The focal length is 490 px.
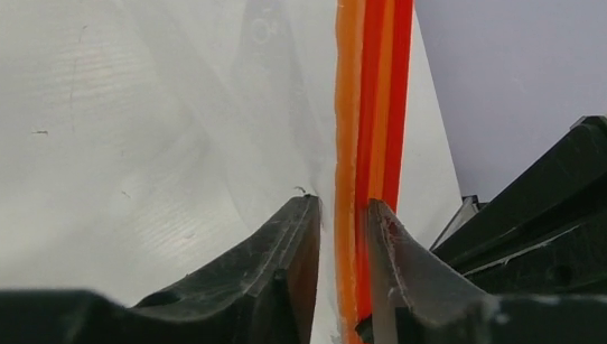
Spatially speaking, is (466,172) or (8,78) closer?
(8,78)

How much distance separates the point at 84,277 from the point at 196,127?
132 millimetres

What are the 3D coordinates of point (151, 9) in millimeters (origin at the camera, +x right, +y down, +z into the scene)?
(-109, -118, 359)

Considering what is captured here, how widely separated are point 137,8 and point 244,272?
1.024ft

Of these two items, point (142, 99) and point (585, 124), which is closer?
point (585, 124)

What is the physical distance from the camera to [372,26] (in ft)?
0.433

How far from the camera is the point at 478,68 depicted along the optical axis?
721 mm

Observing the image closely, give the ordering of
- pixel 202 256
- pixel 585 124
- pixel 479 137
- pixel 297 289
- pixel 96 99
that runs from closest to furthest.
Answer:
pixel 297 289, pixel 585 124, pixel 96 99, pixel 202 256, pixel 479 137

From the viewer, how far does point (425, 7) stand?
0.737 metres

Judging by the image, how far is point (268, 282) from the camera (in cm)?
8.3

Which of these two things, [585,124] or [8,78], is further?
[8,78]

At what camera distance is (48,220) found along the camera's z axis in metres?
0.294

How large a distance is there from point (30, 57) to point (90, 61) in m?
0.035

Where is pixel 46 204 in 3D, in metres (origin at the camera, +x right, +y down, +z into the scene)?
(-0.145, 0.018, 0.294)

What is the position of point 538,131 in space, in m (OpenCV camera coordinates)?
(0.357, -0.061, 0.702)

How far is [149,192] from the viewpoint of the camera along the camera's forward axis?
34.5cm

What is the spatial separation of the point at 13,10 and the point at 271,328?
0.293 m

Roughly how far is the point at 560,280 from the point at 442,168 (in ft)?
1.927

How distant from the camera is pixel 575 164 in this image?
185mm

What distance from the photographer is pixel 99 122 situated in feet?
1.057

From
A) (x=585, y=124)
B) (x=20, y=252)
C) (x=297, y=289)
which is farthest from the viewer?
(x=20, y=252)

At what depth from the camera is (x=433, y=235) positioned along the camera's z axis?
70.4 cm

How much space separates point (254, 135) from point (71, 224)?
0.558 ft
